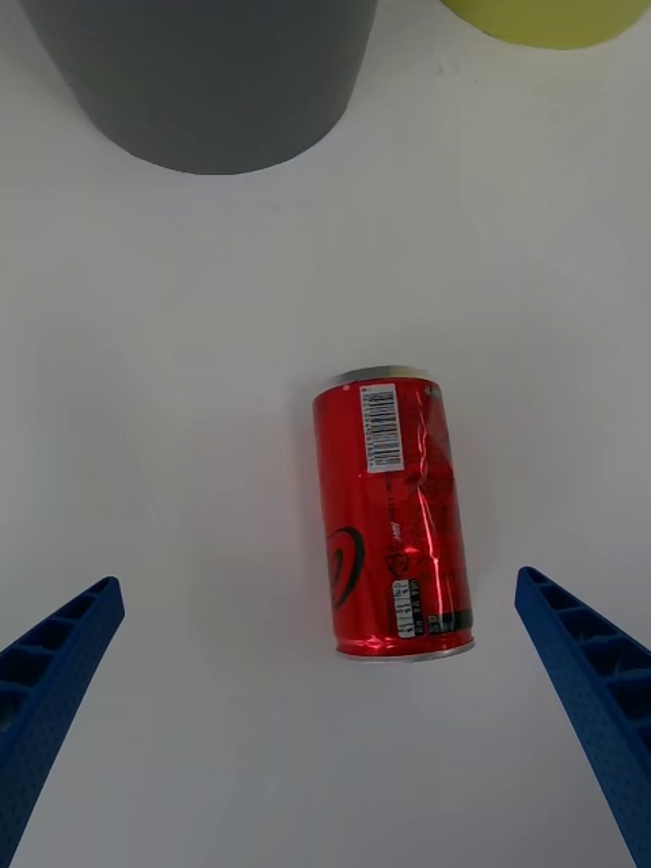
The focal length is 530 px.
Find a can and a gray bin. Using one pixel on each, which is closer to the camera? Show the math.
Can: at (395, 513), depth ≈ 18.8 cm
Gray bin: at (202, 76), depth ≈ 21.3 cm
Compare the depths: 18.8 < 21.3
Closer: can
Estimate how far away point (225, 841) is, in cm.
20.0
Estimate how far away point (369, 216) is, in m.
0.273
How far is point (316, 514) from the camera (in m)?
0.233
